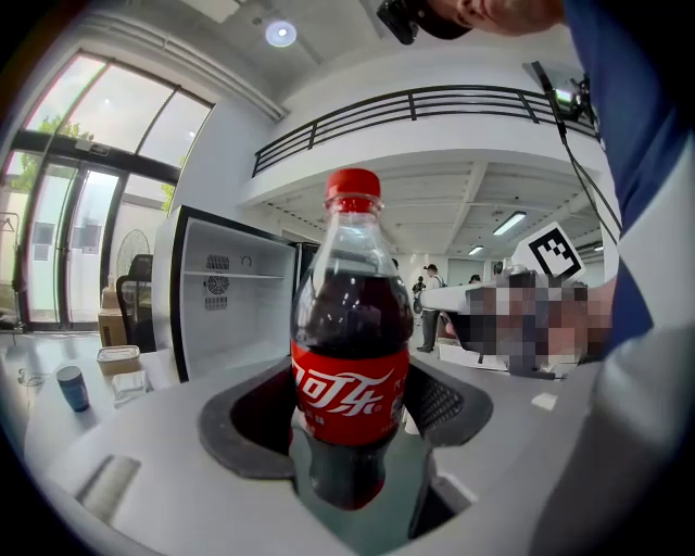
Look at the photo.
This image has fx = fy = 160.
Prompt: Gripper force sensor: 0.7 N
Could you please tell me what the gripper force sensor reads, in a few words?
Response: It reads 0.7 N.

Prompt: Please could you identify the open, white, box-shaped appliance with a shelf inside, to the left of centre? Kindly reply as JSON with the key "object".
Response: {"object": "fridge"}

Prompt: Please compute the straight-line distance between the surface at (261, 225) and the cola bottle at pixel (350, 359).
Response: About 13.4 feet.

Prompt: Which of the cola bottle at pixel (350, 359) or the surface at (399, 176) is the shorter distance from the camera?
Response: The cola bottle at pixel (350, 359).

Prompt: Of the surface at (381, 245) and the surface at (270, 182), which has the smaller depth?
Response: The surface at (381, 245).

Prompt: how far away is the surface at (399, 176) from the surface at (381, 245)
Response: About 8.6 feet.

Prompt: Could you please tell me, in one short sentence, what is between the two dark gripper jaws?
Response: A cola bottle with a red cap is between the gripper jaws.

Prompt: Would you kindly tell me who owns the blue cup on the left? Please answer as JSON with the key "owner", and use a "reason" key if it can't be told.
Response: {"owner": null, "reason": "The photo does not show who owns the cup, so I can't tell."}

